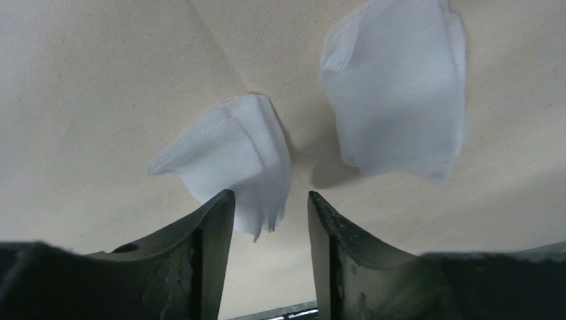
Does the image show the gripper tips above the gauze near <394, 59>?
No.
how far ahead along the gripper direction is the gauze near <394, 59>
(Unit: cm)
Roughly 2.6 cm.
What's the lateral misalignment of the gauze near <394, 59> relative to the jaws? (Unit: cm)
My estimate is 5.1 cm right.
